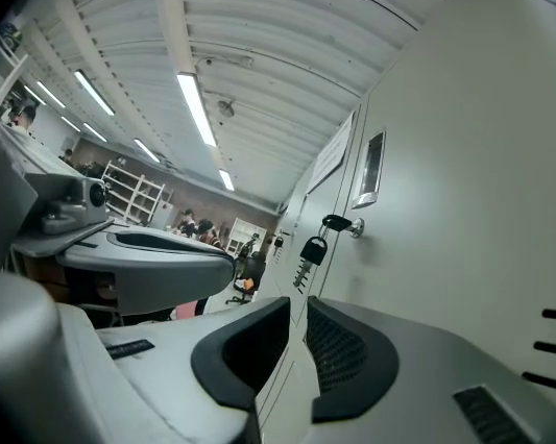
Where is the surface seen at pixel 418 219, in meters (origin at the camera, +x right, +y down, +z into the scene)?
(0.086, -0.001, 0.075)

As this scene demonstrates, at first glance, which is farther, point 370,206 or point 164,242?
point 370,206

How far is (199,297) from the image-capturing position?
0.090 m

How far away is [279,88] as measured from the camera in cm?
124.5

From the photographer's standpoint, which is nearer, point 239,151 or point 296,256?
point 296,256

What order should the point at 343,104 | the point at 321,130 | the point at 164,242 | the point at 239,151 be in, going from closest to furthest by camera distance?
1. the point at 164,242
2. the point at 343,104
3. the point at 321,130
4. the point at 239,151

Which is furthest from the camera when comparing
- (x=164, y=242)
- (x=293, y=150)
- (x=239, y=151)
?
(x=239, y=151)

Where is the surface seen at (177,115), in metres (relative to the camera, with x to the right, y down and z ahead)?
(-1.707, -1.739, 2.121)

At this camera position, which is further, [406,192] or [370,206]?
[370,206]

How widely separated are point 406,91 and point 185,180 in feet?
18.615

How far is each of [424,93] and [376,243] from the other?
147mm

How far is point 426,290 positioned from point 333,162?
0.290 m

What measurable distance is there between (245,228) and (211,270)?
4.793 metres

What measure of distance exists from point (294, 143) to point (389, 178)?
215.2 cm

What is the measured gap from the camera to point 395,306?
70mm

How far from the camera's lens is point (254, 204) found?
4804mm

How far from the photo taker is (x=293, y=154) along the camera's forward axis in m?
2.267

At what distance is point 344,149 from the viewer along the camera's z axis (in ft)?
0.822

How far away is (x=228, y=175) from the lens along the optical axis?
3207mm

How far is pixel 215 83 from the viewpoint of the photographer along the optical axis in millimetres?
1376

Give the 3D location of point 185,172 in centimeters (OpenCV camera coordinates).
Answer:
(-299.1, -155.0, 462.2)

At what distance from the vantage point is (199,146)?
2970 millimetres

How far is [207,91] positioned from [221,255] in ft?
7.320
